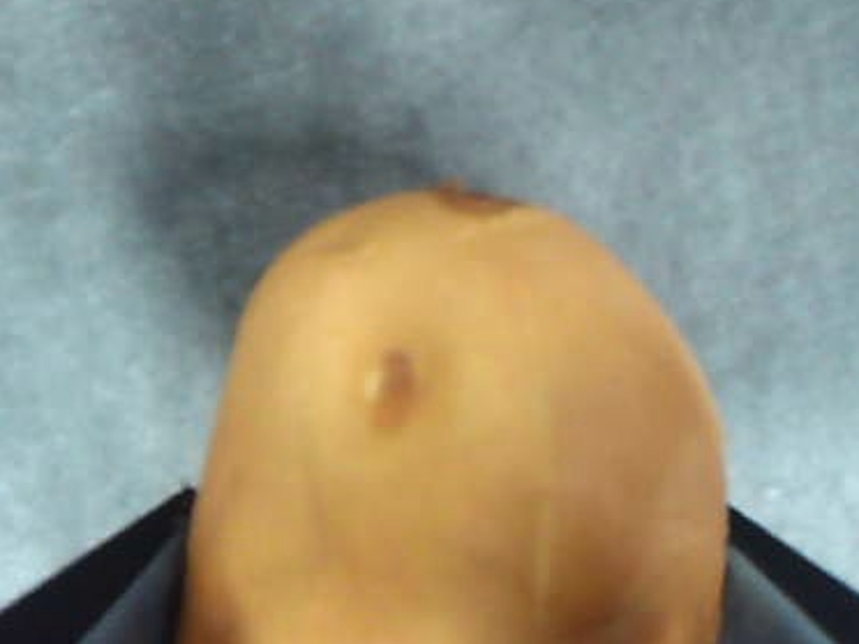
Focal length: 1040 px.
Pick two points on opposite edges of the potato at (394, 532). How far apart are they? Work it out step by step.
True size ≈ 5.4 cm
Opposite edges: (196, 514), (724, 564)
Apparent size = √((724 − 196)² + (564 − 514)²) = 530 px
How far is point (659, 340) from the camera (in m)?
0.108
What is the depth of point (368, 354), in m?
0.099
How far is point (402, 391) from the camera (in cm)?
9.6
